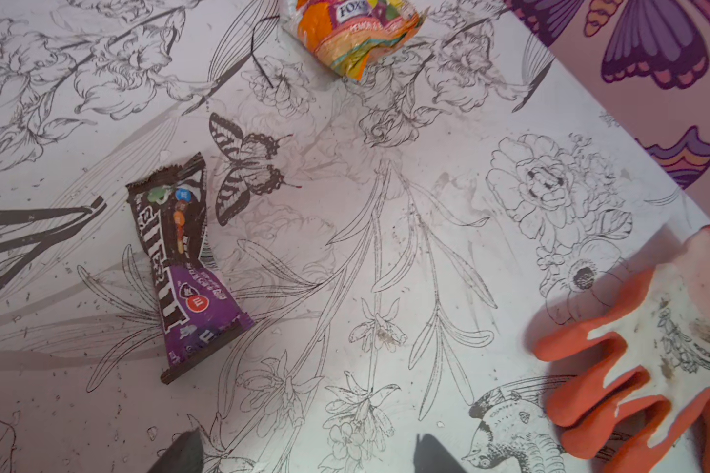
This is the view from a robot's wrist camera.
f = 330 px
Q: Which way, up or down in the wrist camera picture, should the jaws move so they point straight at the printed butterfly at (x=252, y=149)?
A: Up.
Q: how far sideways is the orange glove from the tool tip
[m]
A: Right by 0.261 m.
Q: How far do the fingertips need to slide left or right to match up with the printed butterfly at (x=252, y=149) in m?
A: Left by 0.044 m.
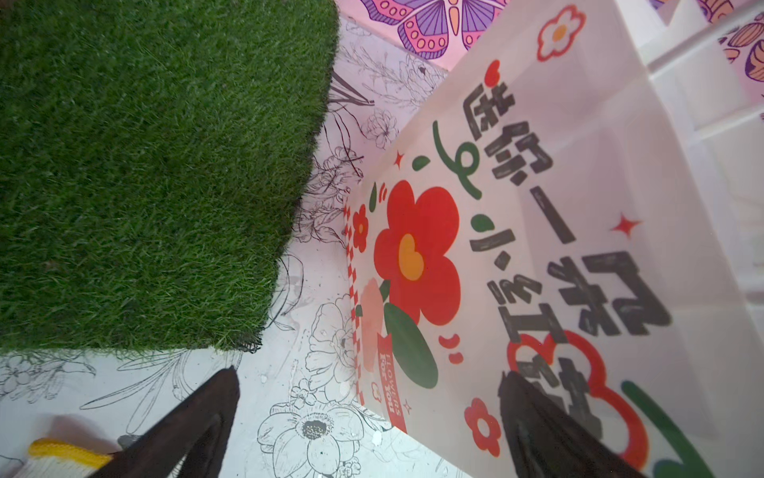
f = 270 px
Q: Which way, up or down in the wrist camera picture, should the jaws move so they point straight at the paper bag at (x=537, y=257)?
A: Up.
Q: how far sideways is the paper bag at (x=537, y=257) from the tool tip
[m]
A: Right by 0.069 m.
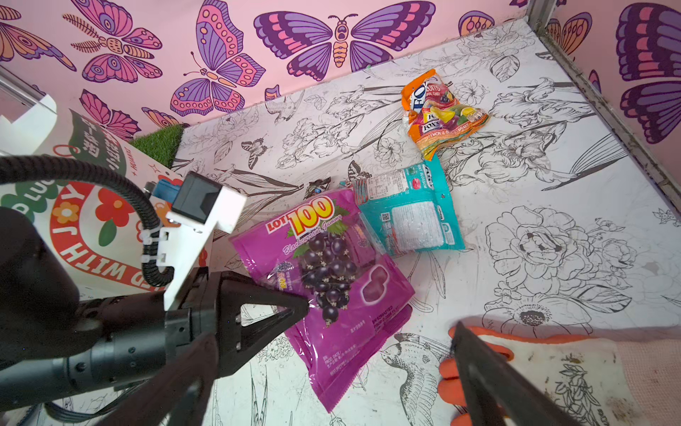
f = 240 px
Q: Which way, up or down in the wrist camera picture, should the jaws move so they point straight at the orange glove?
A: Down.
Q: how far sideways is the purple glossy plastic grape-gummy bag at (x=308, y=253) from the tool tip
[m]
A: Left by 0.026 m.
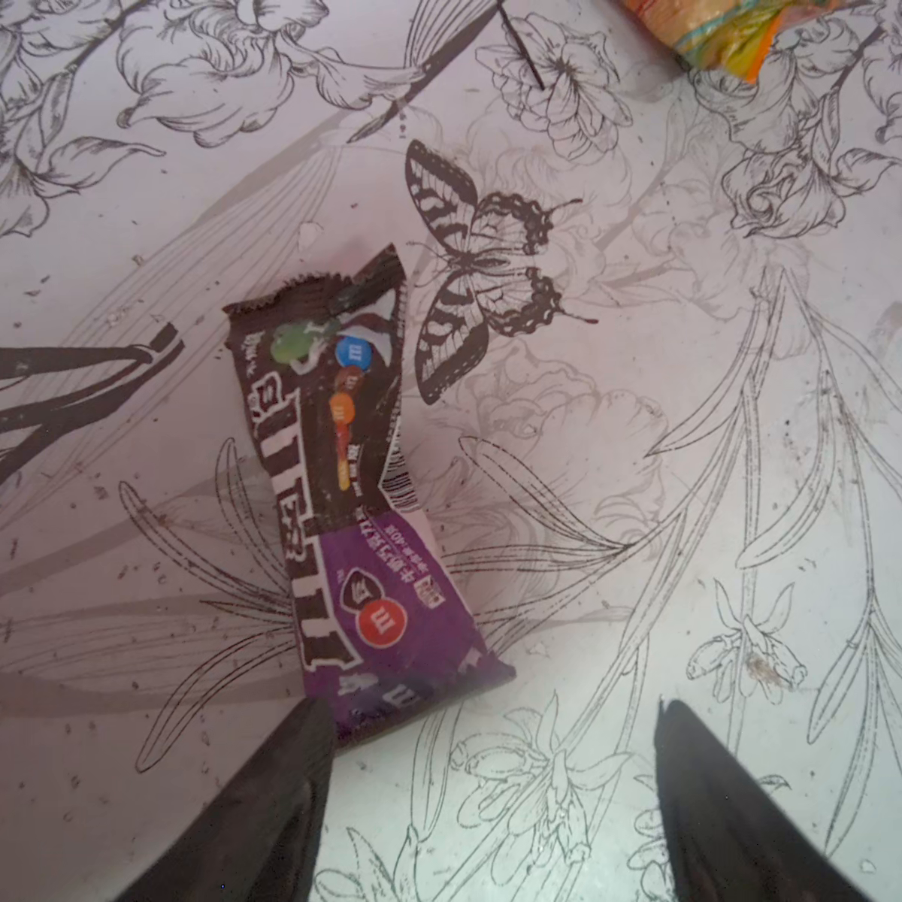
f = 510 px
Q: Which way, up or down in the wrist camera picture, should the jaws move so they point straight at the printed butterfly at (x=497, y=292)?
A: Up.
